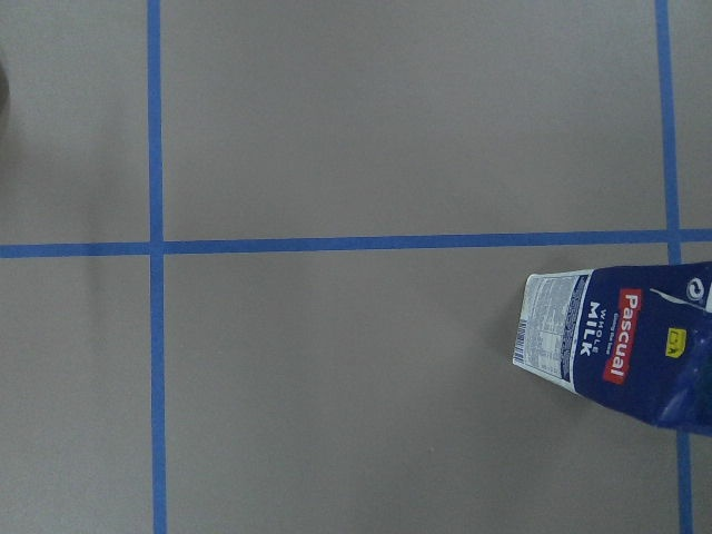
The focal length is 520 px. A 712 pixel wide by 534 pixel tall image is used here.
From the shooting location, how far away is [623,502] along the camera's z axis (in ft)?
1.307

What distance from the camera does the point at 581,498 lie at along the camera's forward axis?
1.306ft

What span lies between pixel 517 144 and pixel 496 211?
5.6 centimetres

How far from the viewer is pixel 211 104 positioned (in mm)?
404

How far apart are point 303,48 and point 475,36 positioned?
136 mm

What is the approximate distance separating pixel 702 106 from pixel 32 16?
0.534m

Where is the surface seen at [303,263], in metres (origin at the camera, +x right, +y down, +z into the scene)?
(-0.041, -0.005, 0.402)

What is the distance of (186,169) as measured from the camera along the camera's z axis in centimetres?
40.3

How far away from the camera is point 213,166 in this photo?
403 millimetres

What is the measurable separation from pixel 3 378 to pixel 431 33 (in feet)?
1.399

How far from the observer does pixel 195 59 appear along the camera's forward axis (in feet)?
1.329

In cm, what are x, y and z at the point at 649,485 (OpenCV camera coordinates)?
(22.7, 16.7, 39.9)

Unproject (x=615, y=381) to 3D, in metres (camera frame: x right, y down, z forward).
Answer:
(0.126, 0.054, 0.252)

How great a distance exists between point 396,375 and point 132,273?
8.60 inches

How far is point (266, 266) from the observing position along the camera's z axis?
0.401m

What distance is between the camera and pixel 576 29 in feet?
1.341

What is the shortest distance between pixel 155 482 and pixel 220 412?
0.239ft

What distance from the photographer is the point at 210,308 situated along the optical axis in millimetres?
400
